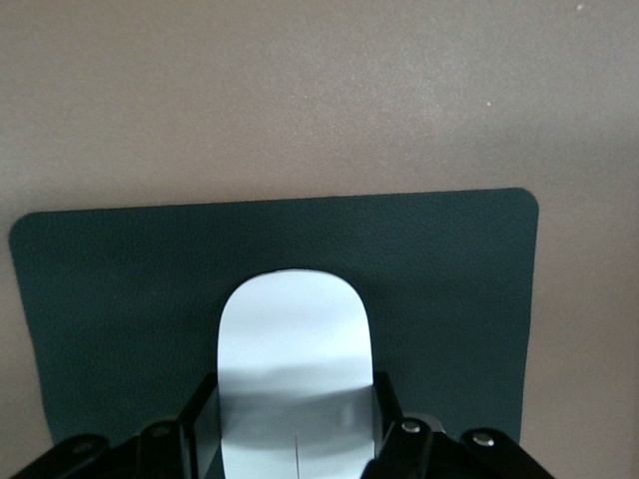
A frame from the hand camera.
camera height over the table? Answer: 147 mm
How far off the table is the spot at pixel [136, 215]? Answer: 0 mm
